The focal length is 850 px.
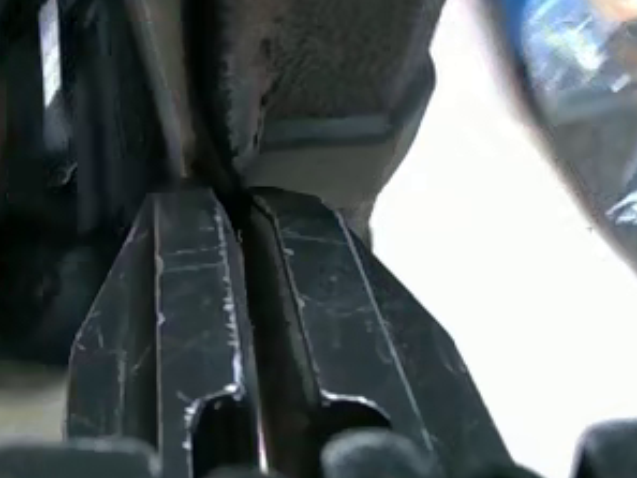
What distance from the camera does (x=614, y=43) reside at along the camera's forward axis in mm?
402

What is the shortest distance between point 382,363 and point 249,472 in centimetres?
1.4

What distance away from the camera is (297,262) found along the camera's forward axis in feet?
0.27

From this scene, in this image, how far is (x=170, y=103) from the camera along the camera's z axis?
0.10m

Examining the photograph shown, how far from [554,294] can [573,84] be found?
0.11 meters

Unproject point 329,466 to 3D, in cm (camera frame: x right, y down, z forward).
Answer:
(0.1, 1.6, 6.1)

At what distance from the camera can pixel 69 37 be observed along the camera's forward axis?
0.22 meters

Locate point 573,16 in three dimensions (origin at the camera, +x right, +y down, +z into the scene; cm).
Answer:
(11.4, -10.2, 40.2)

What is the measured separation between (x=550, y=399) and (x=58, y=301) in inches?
7.48

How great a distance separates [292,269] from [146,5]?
0.03 m

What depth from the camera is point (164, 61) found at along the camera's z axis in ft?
0.30

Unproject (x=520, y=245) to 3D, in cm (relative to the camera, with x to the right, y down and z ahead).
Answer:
(7.7, 0.2, 35.1)

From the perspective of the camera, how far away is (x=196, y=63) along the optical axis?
0.302 feet

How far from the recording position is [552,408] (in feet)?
1.01

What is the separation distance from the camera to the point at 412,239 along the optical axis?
0.977ft

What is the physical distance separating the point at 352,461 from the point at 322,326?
0.049 feet

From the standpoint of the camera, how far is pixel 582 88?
1.343 feet
